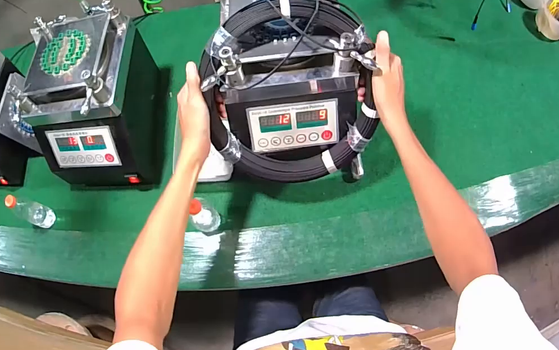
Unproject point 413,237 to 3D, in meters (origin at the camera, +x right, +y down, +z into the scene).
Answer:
(0.261, 0.134, 0.641)

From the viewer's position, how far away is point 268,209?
68.6 centimetres

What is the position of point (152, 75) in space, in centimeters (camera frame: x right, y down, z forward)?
(-30.0, -22.6, 75.1)

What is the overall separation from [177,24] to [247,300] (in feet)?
2.42

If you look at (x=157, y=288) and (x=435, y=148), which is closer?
(x=157, y=288)

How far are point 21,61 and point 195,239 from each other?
823 millimetres

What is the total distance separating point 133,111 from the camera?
2.289ft

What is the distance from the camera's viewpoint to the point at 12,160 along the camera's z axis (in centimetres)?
67.4

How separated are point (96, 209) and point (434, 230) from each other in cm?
66.1

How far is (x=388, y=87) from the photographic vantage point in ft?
1.58

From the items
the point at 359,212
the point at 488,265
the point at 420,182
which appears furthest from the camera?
the point at 359,212

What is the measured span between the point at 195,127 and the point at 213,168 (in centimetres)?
18.9

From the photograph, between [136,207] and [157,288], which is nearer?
[157,288]

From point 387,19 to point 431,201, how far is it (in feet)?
1.97

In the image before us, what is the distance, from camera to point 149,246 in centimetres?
42.8

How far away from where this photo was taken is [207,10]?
87.5 cm

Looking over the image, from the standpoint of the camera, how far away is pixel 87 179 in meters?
0.67

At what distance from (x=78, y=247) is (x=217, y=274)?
0.33 metres

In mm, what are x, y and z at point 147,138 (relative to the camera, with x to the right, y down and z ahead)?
(-290, -74, 723)

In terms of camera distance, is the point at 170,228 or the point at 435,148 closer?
the point at 170,228

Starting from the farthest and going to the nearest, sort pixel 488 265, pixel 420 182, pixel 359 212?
pixel 359 212 > pixel 420 182 > pixel 488 265

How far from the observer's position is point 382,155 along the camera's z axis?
701 mm

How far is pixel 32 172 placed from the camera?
733 mm
